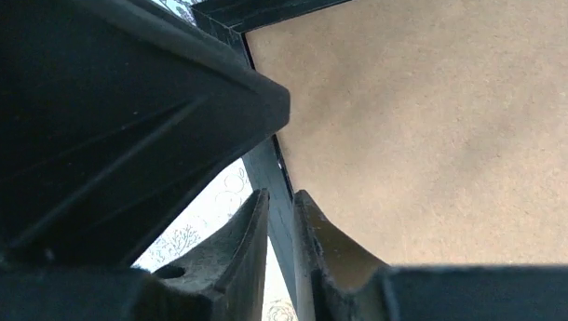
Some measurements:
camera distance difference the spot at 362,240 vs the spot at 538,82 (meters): 0.03
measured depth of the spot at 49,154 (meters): 0.07
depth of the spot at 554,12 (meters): 0.16
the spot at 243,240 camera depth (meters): 0.09
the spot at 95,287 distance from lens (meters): 0.03
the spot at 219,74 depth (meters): 0.09
